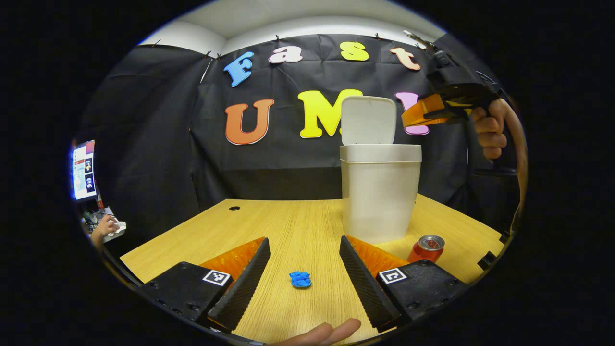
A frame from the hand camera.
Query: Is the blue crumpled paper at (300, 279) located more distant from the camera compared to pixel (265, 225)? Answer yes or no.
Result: No
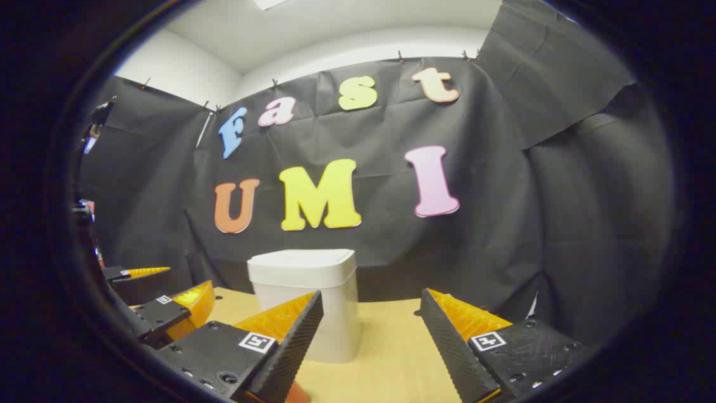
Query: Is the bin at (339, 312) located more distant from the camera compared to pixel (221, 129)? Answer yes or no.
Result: No
